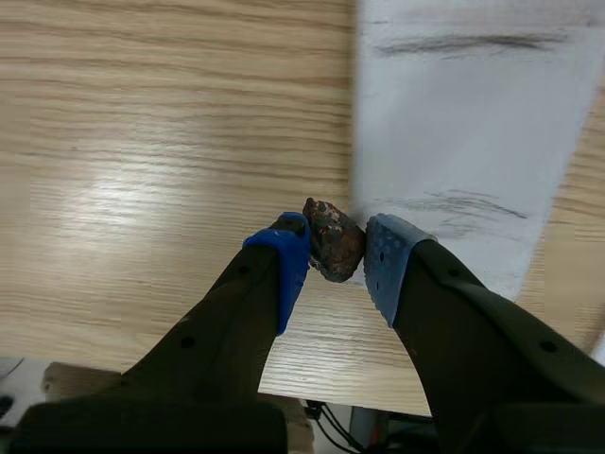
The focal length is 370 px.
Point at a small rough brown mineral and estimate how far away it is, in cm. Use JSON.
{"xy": [333, 239], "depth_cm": 13.1}
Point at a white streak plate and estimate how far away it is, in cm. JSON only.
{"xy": [492, 124], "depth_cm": 10.0}
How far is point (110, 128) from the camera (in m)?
0.13
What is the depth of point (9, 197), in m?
0.15
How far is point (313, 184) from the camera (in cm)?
13.2
